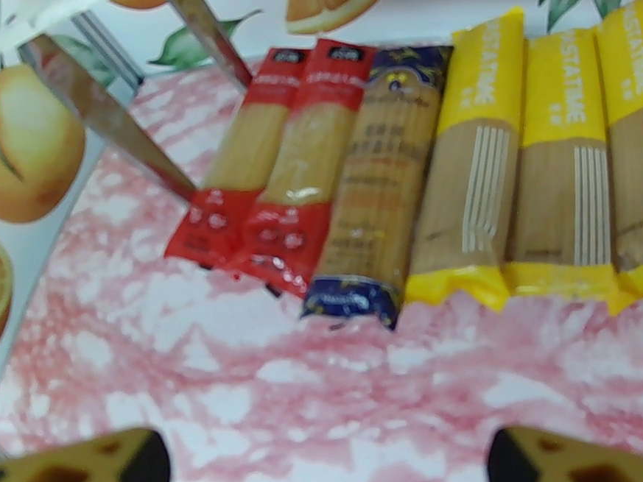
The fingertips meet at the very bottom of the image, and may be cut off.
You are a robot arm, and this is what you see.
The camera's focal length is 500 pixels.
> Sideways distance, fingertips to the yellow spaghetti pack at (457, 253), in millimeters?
85 mm right
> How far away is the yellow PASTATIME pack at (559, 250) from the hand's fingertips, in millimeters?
approximately 268 mm
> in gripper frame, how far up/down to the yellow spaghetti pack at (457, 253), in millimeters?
82 mm down
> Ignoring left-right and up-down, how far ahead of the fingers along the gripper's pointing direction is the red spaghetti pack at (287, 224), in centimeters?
approximately 30.3 cm
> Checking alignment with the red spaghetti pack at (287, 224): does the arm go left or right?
left
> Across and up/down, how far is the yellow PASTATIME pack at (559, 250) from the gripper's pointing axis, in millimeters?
154 mm right, 73 mm down
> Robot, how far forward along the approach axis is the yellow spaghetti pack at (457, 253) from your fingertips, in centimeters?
approximately 21.9 cm
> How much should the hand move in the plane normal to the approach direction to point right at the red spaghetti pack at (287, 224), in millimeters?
35 mm left, 103 mm down
